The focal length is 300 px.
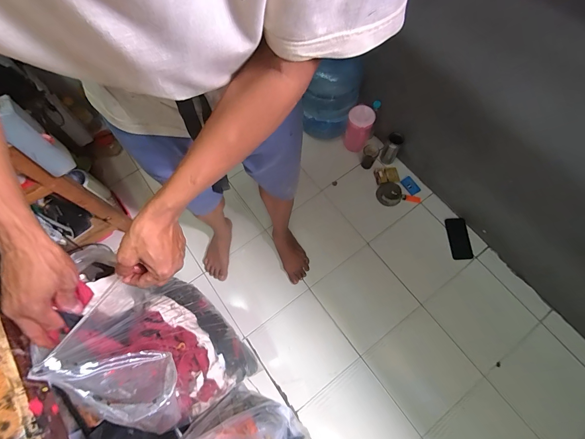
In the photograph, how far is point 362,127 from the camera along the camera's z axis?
1120 mm

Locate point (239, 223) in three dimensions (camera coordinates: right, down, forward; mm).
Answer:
(-216, 16, 1219)

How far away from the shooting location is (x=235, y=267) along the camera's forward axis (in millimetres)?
1161

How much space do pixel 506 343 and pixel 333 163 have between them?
0.894 m

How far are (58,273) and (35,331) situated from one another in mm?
87

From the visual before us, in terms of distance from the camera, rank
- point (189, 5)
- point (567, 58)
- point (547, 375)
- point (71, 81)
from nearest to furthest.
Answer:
point (189, 5) < point (567, 58) < point (547, 375) < point (71, 81)

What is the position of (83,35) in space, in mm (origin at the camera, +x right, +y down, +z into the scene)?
(-154, -136, 221)

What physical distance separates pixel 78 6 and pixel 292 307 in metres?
1.011

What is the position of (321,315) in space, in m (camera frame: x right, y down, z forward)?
(0.105, 0.341, 1.061)

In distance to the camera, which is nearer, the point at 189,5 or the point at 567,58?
the point at 189,5

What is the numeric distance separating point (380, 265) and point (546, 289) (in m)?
0.524

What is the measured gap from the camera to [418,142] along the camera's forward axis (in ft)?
3.710

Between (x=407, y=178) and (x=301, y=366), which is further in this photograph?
(x=407, y=178)

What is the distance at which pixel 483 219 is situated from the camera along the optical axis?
1100 millimetres

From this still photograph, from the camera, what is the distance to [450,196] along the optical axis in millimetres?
1151

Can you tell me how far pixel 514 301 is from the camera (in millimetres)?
1038

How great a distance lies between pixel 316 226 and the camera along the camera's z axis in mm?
1241

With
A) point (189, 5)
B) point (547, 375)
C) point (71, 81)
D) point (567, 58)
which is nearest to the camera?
point (189, 5)

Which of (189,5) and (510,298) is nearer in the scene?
(189,5)

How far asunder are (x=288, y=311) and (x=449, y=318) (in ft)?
1.841

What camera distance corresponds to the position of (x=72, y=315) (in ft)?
1.278

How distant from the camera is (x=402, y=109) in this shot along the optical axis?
3.702 feet

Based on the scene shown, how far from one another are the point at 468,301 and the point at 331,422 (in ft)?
2.175
